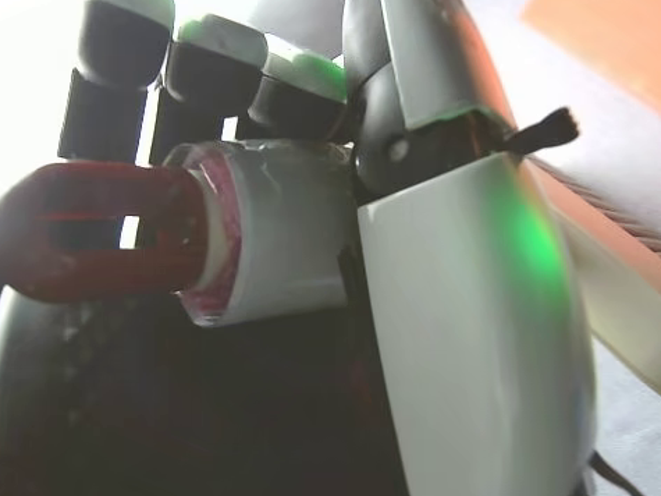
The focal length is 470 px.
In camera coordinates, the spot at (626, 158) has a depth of 0.25 meters.
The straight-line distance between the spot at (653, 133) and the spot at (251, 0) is 0.40 meters.
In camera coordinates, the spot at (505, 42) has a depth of 0.33 meters.
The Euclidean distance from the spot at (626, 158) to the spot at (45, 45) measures 0.52 meters.
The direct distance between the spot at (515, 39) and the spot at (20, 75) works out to 0.48 meters.
